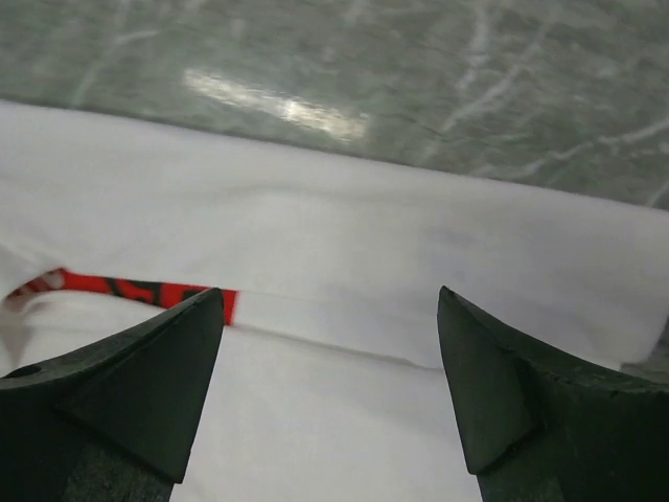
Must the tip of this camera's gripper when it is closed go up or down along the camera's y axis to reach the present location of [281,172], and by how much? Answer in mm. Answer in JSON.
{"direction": "up", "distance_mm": 62}

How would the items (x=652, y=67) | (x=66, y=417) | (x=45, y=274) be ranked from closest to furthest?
(x=66, y=417) < (x=652, y=67) < (x=45, y=274)

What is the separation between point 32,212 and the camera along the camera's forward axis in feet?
0.875

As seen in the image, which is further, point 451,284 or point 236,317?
point 236,317

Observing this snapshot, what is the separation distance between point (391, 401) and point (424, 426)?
1.00 inches

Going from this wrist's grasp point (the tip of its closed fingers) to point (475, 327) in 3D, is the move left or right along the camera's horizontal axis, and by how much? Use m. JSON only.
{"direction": "right", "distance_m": 0.039}

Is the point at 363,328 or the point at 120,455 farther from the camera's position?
the point at 363,328

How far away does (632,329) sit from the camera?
22.1 cm

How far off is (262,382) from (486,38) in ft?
0.765

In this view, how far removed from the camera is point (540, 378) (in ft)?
0.237

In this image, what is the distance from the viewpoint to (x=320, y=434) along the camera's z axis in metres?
0.258

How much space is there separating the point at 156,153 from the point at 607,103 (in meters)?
0.251

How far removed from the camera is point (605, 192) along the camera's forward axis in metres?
0.213

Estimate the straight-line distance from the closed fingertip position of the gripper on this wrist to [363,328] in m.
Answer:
0.099

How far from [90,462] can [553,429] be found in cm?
8.0

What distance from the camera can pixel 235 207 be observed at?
9.56 inches

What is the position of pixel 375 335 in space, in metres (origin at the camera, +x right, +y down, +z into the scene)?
(0.020, 0.051, 0.242)

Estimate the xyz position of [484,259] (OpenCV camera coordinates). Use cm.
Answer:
(7.8, 0.6, 22.7)

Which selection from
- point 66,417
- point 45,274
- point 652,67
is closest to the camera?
point 66,417

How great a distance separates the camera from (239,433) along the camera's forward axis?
266mm

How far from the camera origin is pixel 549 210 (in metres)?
0.218

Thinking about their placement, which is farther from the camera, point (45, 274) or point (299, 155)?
point (45, 274)

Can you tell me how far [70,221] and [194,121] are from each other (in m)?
0.107

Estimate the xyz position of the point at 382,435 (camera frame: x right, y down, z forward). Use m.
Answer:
(0.024, 0.115, 0.252)

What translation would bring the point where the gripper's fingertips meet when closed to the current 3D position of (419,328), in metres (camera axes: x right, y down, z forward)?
(0.050, 0.028, 0.089)

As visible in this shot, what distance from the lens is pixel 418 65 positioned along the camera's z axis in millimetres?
217

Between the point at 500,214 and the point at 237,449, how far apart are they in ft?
0.722
